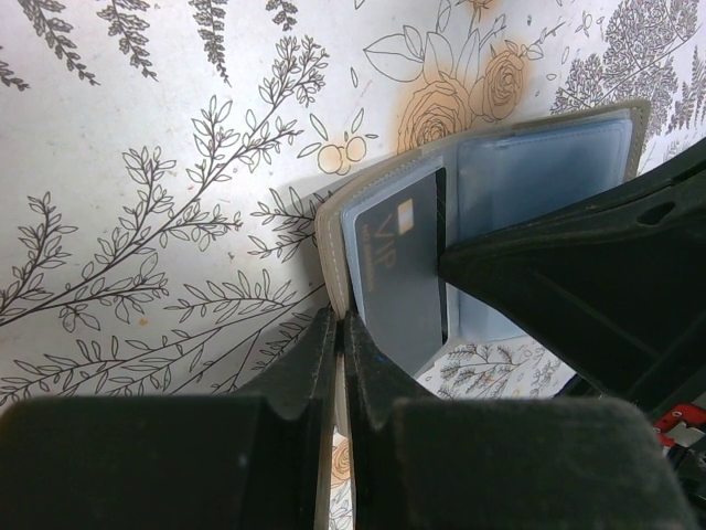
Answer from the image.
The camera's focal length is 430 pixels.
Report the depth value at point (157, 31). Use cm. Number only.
9.7
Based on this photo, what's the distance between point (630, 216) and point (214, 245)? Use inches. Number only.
4.8
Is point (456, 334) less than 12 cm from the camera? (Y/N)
N.
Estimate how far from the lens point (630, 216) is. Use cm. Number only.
12.5
